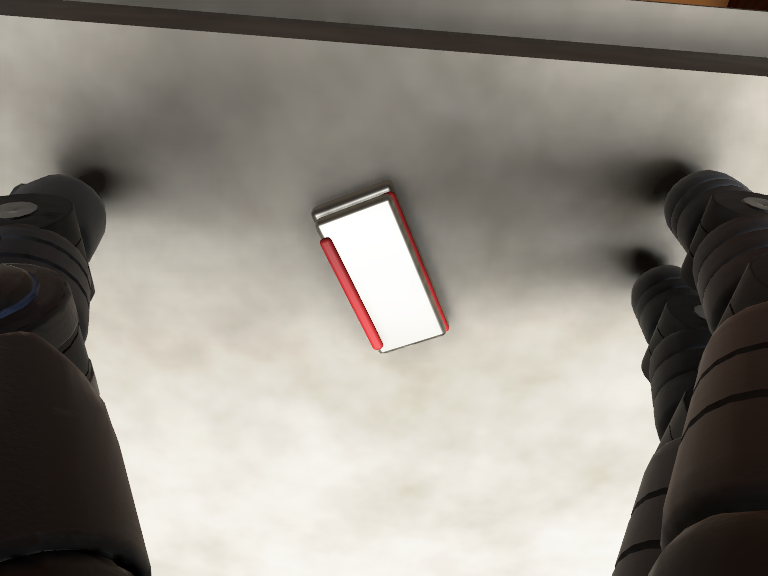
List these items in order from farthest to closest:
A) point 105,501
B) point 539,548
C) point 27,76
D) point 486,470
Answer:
point 539,548, point 486,470, point 27,76, point 105,501

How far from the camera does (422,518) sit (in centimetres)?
25.2

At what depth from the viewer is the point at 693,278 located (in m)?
0.13

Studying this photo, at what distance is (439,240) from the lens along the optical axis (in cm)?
17.4

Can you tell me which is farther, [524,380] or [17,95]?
[524,380]

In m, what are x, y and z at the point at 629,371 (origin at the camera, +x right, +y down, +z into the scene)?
(0.096, 0.033, 0.204)

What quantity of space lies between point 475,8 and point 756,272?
14.8 cm

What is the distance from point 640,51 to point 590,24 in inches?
0.90

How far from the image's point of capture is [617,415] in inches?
8.50

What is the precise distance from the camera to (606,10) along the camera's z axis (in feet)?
0.63

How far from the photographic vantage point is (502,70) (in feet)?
0.48

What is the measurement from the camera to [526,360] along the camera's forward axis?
20.1 cm

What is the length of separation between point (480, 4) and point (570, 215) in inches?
3.43

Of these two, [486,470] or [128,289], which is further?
[486,470]

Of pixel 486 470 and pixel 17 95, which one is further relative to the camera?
pixel 486 470

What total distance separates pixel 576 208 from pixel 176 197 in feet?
0.42

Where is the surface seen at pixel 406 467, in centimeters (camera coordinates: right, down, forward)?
(1.0, 8.1, 23.3)

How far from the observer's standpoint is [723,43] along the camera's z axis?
0.20 m

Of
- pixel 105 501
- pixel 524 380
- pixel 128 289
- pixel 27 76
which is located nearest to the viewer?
pixel 105 501

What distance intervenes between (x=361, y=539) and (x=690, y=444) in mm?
230

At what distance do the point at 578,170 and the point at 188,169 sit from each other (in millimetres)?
122

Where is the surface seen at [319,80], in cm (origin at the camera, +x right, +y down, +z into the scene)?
(-1.8, -5.9, 14.8)

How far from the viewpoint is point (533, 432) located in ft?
0.73
